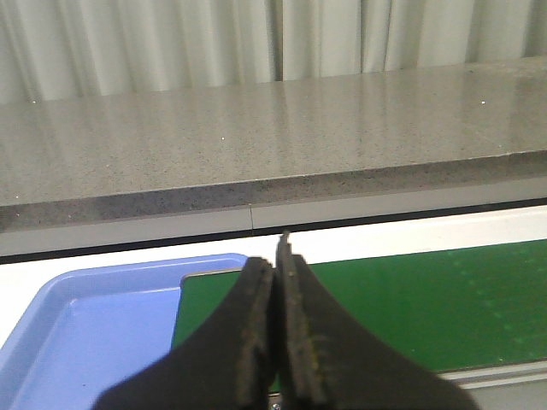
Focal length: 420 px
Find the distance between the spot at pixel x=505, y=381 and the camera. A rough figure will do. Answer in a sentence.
The camera is 0.33m from the spot at pixel x=505, y=381.
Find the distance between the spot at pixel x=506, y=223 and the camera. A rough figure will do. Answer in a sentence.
The camera is 0.62m from the spot at pixel x=506, y=223.
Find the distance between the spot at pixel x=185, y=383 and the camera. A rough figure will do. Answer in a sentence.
The camera is 0.06m from the spot at pixel x=185, y=383.
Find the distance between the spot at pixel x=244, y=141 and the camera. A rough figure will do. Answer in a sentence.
The camera is 0.75m from the spot at pixel x=244, y=141.
